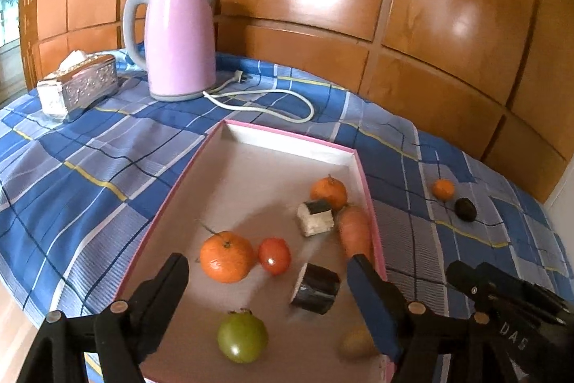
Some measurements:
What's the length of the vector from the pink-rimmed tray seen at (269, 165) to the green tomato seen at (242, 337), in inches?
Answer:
8.4 in
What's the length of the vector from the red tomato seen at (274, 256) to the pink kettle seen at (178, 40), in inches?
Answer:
15.7 in
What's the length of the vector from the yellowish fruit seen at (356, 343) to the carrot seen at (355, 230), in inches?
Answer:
4.0 in
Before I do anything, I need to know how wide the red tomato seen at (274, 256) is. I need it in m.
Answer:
0.025 m
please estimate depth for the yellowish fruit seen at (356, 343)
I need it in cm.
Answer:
13.6 cm
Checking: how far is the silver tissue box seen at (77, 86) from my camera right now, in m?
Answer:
0.349 m
